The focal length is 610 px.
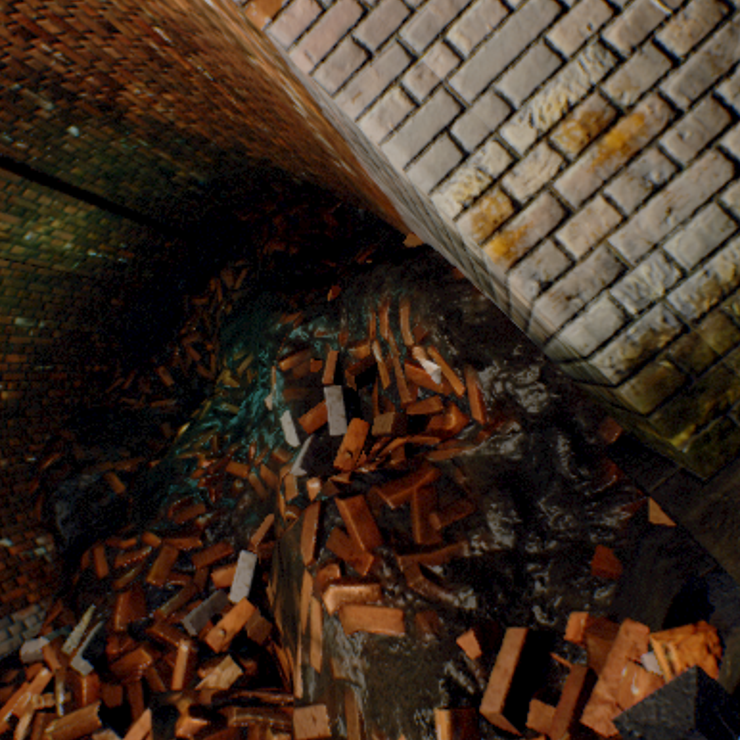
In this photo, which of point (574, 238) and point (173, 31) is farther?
point (173, 31)

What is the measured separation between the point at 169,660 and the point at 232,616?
0.61 m

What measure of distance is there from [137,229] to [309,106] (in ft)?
14.3

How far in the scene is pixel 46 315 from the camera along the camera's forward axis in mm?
6174

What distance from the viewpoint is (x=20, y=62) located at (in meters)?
3.66

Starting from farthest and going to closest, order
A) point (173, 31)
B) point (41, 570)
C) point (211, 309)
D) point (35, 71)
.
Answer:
point (211, 309) > point (41, 570) > point (35, 71) > point (173, 31)

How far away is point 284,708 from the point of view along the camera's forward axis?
304 centimetres

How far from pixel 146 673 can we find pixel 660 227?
377cm

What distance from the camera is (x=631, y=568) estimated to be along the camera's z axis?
6.98 feet

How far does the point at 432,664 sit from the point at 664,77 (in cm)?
206

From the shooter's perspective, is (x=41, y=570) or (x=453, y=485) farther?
(x=41, y=570)

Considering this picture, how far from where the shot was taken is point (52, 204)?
5075mm

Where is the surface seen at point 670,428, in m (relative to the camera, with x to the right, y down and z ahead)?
(0.68, 0.13, 1.43)

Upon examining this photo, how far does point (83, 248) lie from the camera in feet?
19.1

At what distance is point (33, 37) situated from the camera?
3432mm

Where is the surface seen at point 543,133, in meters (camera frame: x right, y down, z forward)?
(0.41, -0.57, 1.48)

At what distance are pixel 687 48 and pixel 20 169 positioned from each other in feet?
15.8

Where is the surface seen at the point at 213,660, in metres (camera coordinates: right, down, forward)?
(-0.94, 1.73, 3.67)

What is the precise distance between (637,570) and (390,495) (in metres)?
1.15

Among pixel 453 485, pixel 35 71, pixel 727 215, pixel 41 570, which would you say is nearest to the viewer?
pixel 727 215

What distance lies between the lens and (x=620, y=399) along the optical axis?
1.60 metres

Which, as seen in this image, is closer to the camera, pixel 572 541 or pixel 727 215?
pixel 727 215

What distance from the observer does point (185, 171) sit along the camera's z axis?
5691 millimetres
